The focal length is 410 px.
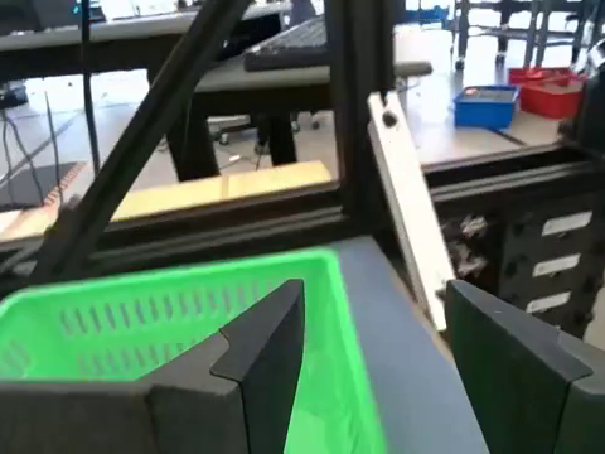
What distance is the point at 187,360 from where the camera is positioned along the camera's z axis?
0.066 metres

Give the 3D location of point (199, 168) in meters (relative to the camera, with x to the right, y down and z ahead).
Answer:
(-0.164, -0.094, 0.672)

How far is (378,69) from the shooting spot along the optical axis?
0.258 meters

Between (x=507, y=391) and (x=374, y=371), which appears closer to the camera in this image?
(x=507, y=391)

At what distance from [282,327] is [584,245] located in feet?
1.280

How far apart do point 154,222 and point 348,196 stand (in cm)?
15.1

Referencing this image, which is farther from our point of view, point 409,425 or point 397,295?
point 397,295

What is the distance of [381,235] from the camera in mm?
302

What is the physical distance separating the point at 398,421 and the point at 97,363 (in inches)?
5.82

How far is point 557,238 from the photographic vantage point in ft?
1.163

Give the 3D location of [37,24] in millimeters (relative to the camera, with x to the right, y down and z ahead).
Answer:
(-424, -325, 687)

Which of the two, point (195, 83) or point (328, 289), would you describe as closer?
point (328, 289)

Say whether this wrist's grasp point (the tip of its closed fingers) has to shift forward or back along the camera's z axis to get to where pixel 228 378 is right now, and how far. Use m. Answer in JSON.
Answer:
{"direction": "back", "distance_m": 0.048}

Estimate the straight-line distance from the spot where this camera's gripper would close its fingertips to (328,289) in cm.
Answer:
7.3

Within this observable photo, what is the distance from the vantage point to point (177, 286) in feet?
0.629

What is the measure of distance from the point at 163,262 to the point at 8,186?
3198mm

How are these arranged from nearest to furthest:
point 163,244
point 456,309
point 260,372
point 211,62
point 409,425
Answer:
point 260,372, point 456,309, point 409,425, point 211,62, point 163,244

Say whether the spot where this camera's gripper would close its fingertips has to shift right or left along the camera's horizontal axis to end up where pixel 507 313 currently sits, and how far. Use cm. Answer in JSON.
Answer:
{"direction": "right", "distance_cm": 2.3}

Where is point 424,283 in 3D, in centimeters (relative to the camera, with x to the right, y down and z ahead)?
(6.9, 3.2, 22.6)

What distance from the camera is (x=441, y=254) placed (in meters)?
0.234

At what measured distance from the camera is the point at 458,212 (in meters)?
0.323

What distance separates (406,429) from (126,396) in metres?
0.163

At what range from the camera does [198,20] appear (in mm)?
232

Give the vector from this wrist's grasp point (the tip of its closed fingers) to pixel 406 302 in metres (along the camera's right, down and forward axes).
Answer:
(0.044, 0.025, 0.132)

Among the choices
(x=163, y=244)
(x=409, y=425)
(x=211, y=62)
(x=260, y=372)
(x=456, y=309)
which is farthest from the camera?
(x=163, y=244)

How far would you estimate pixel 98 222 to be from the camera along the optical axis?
0.275m

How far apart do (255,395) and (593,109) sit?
0.395 m
